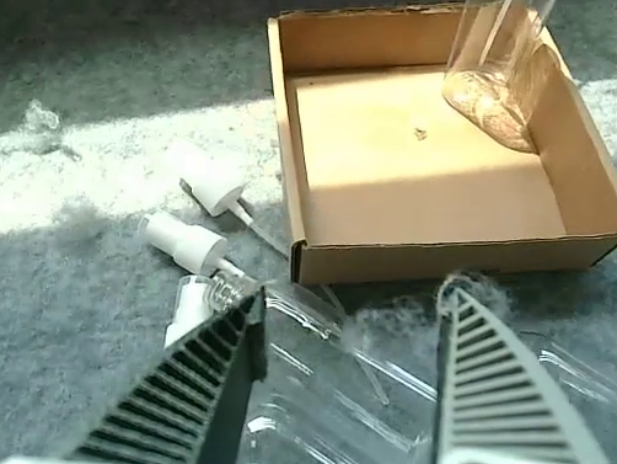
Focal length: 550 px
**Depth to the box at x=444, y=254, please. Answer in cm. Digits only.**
24.9

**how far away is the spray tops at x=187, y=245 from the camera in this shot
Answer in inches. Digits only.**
10.3

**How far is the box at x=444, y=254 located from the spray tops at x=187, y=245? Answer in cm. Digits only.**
11.8

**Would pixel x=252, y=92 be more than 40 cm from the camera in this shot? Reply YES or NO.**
NO

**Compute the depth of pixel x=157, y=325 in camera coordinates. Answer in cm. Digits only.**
26.0

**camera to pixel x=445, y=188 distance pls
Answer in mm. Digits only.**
303

